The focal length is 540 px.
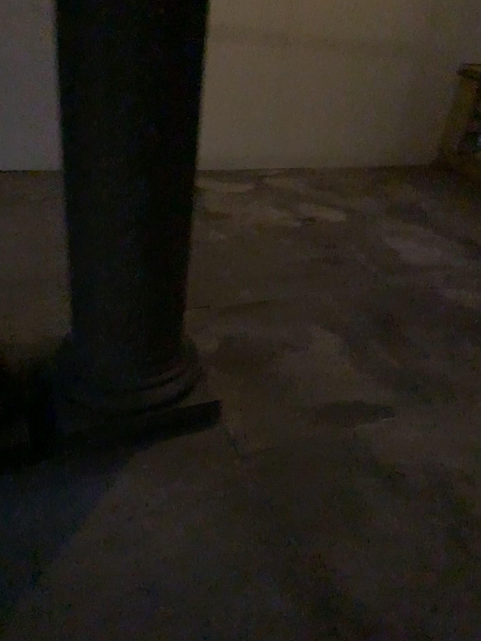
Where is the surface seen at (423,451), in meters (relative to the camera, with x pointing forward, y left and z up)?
(2.10, -0.71, -0.51)

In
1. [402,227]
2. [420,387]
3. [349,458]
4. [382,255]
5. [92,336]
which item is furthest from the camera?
[402,227]

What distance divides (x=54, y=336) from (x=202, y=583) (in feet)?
4.34

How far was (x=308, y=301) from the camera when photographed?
2986mm

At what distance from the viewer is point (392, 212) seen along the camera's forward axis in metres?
4.41

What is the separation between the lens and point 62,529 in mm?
1618

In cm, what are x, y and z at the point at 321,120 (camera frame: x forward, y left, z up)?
(491, -74, 183)

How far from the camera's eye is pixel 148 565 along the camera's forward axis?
1.56 metres

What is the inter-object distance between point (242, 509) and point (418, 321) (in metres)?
1.63

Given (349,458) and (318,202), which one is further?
(318,202)

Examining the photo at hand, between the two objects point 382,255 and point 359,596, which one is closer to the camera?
point 359,596

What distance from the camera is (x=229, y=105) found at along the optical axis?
4.48 meters

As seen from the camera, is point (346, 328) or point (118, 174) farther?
point (346, 328)

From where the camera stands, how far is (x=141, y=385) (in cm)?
191

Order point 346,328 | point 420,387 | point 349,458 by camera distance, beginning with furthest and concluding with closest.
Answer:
1. point 346,328
2. point 420,387
3. point 349,458

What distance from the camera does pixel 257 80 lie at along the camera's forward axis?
14.7 feet

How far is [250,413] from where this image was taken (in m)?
2.13

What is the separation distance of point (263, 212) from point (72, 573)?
3.01m

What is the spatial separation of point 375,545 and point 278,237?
2352 mm

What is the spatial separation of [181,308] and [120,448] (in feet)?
1.86

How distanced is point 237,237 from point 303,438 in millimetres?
1831

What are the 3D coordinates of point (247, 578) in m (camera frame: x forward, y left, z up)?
(1.56, -0.02, -0.74)

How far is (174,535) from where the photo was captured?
1.65 m
